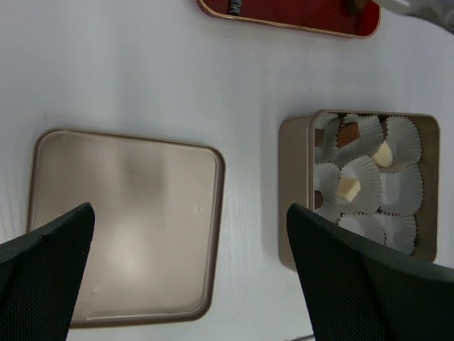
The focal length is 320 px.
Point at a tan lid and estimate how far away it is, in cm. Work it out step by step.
Position in the image: (128, 225)
Opposite edges: (113, 326), (131, 137)
Size in pixels = √((131 − 113)² + (326 − 137)²) = 190 px
True size ≈ 18.9 cm
Distance = focal length × true size ÷ size in pixels = 320 × 18.9 ÷ 190 = 31.8 cm
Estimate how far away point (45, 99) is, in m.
0.288
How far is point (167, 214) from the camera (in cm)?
32.8
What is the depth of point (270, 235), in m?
0.368
